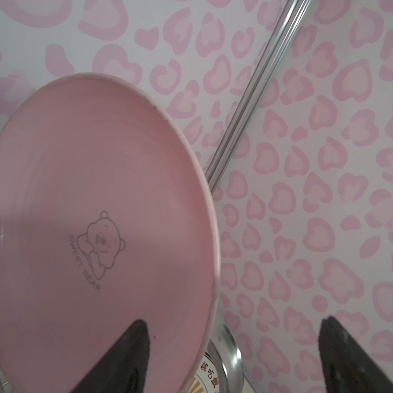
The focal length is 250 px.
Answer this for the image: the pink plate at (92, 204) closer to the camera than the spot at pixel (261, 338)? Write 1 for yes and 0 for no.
1
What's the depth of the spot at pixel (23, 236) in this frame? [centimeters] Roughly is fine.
21 cm
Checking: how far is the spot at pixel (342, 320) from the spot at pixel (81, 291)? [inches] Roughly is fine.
20 in
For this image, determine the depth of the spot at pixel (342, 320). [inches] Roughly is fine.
19 in
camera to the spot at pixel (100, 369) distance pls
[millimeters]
76 mm
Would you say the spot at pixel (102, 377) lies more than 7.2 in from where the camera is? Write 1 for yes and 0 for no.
0
